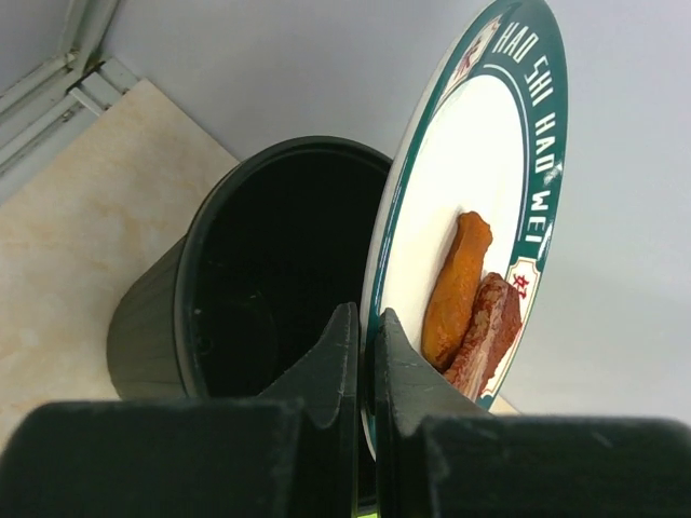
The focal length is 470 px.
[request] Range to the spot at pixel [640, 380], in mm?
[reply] 620 millimetres
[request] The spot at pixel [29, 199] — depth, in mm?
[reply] 438 millimetres
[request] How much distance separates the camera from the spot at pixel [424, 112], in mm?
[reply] 121 millimetres
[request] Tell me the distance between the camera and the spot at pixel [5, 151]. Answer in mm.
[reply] 453 millimetres
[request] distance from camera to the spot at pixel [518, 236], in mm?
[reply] 256 millimetres
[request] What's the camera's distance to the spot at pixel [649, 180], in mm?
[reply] 397 millimetres
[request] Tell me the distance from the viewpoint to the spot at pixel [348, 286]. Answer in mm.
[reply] 438 millimetres
